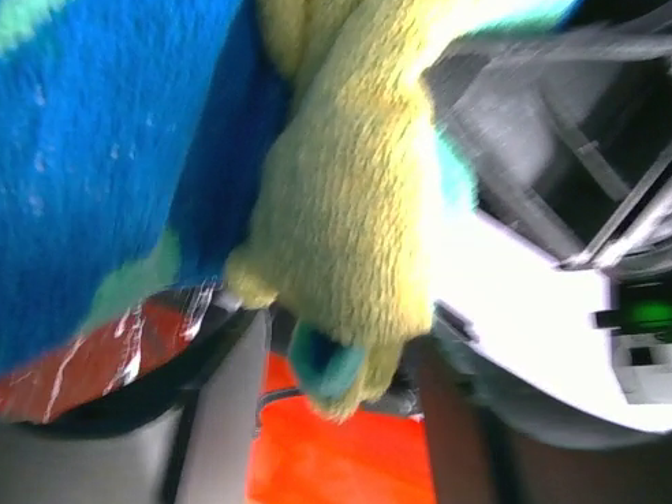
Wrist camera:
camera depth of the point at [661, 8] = 14.5 centimeters
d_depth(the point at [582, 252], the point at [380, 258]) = 5.3 centimeters
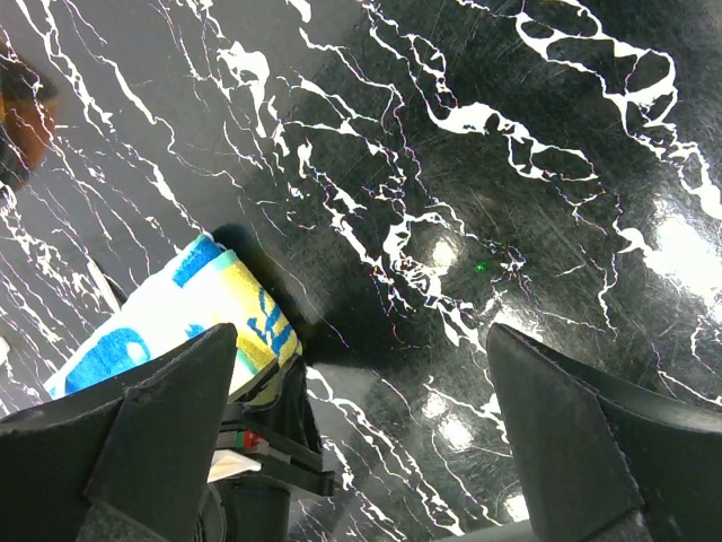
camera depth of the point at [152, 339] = 40.0 centimeters
